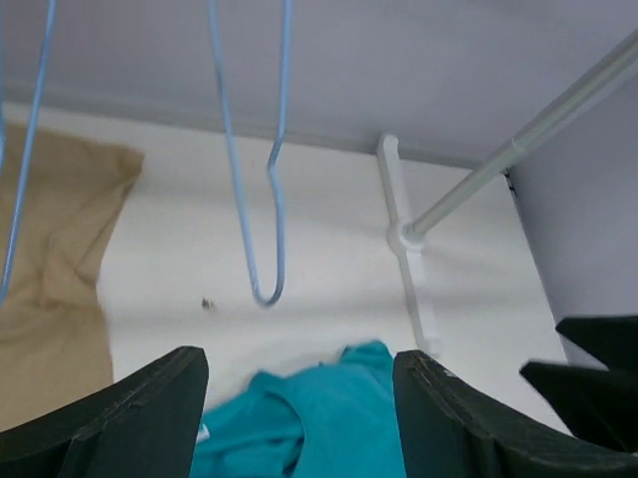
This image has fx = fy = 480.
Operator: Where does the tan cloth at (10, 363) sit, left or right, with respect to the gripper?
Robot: left
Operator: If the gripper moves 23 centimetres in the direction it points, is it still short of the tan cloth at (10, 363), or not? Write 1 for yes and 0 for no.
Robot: 0
